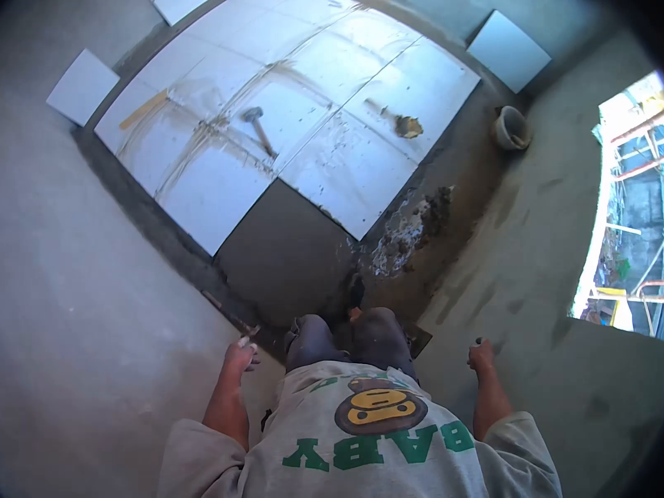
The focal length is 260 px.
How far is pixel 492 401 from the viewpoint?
1.142ft

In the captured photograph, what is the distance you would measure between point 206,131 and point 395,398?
1.422 meters

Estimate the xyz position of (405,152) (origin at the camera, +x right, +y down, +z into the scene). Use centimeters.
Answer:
(38.6, -49.9, 122.2)

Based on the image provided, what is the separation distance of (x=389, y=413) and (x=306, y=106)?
136.3cm

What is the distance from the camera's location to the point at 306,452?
18.9cm

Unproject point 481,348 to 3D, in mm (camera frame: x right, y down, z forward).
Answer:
(379, 243, 522)

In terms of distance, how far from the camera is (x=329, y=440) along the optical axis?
0.675 feet

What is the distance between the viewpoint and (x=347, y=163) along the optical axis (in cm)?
119.8

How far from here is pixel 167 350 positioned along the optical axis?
0.571 m

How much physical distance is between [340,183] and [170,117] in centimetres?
110.0

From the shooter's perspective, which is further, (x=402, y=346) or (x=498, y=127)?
(x=498, y=127)

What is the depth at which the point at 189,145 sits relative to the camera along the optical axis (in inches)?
45.62

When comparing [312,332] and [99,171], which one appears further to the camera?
[99,171]

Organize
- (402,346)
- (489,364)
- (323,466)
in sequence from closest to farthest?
(323,466) → (489,364) → (402,346)

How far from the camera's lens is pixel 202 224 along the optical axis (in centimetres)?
114.7

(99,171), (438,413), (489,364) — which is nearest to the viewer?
(438,413)

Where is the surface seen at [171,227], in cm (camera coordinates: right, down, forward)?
(-84.8, -11.8, 116.6)

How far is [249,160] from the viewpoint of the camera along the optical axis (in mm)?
1167

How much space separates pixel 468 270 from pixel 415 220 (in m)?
0.368

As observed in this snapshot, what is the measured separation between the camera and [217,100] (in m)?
1.172

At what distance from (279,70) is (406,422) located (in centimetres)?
162.9

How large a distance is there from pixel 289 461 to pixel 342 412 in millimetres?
92

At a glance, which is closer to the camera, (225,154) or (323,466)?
(323,466)
